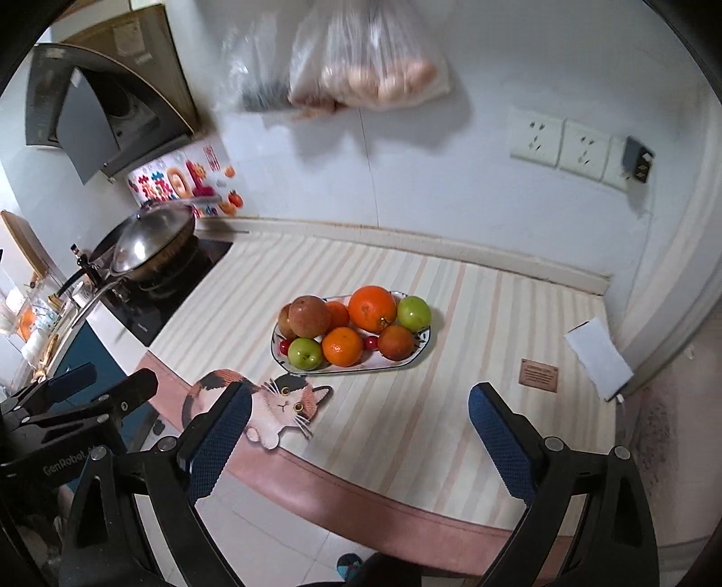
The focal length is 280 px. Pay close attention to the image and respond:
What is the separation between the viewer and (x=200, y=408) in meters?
0.440

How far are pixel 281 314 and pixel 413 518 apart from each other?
0.386 m

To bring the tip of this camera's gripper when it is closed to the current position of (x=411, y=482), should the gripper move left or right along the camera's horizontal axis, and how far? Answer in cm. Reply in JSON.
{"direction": "right", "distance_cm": 7.1}

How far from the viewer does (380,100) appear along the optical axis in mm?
319

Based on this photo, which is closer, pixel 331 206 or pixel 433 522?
pixel 433 522

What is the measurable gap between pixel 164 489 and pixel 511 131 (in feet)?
1.733

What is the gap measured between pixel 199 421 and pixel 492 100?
0.502 metres

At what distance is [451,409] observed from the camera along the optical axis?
15.00 inches

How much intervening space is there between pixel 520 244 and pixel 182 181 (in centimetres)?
102.0

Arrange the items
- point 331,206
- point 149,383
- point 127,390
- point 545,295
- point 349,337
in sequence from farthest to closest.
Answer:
1. point 331,206
2. point 545,295
3. point 349,337
4. point 149,383
5. point 127,390

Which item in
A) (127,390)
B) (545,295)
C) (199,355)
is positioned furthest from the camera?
(199,355)

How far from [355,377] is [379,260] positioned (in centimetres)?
28.4

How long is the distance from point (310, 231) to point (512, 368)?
1.863 feet

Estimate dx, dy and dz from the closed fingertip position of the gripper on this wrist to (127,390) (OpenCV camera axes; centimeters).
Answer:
(-13.0, 1.0, -2.0)

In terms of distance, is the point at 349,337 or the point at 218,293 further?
the point at 218,293

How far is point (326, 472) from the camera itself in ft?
1.138

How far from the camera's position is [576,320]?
1.404 feet

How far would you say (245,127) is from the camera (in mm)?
518

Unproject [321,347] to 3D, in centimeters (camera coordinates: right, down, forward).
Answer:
(-5.9, 6.3, 43.3)

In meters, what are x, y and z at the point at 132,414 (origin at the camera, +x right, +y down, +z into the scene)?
(-1.252, 0.596, 1.077)

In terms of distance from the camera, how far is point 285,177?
0.606 meters

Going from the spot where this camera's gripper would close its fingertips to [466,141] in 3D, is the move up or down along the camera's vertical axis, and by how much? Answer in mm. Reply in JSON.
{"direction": "up", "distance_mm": 317}

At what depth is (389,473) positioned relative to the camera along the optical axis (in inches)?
13.18

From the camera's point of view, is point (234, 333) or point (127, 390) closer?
point (127, 390)

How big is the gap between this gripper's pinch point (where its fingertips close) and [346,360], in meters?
0.294

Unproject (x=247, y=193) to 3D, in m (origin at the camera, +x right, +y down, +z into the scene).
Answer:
(-0.312, -0.318, 0.692)

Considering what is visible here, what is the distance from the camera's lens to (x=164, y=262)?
597mm
